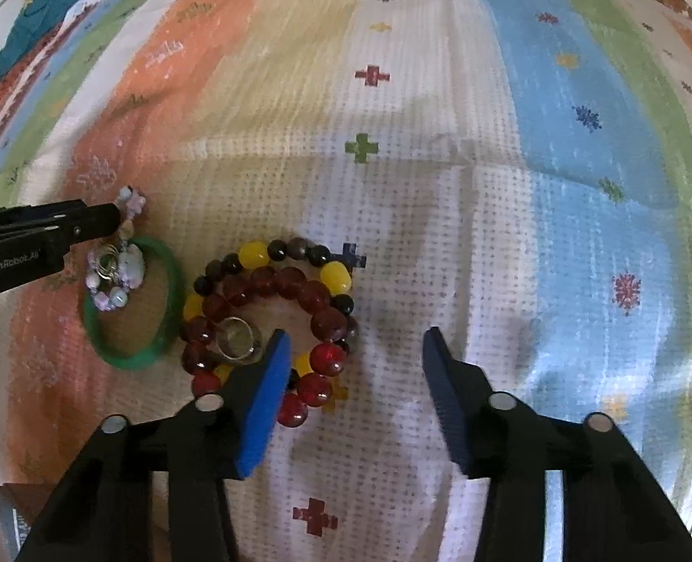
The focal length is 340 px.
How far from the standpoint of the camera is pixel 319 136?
0.166 m

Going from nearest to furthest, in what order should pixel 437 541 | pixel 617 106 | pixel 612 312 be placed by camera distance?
pixel 437 541
pixel 612 312
pixel 617 106

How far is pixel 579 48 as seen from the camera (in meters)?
0.178

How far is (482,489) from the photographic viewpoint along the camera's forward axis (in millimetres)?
113

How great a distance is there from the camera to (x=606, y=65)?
172 mm

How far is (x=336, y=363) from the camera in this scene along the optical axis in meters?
0.124

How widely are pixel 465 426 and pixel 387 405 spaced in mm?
60

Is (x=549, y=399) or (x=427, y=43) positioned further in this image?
(x=427, y=43)

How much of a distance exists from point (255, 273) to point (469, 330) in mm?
95

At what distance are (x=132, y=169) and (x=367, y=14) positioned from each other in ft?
0.670

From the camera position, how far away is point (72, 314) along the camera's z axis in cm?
15.9

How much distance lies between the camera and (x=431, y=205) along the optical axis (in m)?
0.148

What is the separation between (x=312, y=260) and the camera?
0.145 meters

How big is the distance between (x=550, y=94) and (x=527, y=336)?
15.6 centimetres

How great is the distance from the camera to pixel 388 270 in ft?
0.471

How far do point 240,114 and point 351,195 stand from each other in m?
0.092

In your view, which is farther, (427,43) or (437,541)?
(427,43)

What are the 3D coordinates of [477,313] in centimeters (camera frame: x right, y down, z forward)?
(5.4, 1.4, 13.4)

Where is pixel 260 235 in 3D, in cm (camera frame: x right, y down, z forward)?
(-4.0, -2.1, 15.6)

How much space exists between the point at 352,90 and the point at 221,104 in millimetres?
85

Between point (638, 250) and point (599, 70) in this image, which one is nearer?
point (638, 250)

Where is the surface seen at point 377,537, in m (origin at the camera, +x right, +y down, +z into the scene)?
(0.011, 0.108, 0.112)

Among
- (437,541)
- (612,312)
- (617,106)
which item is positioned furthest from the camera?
(617,106)
